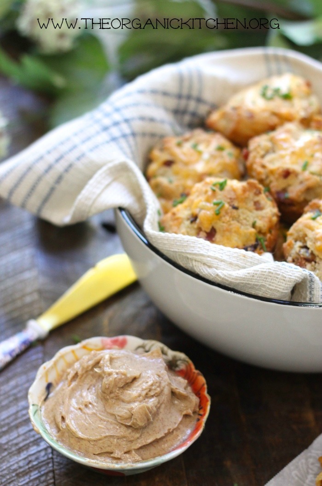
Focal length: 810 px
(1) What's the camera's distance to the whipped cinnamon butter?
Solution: ~42.5 cm
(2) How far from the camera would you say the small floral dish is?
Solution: ~46.8 cm
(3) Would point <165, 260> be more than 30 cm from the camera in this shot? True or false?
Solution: true
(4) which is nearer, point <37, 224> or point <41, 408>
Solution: point <41, 408>
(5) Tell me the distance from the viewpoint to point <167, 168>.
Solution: ~51.5 cm
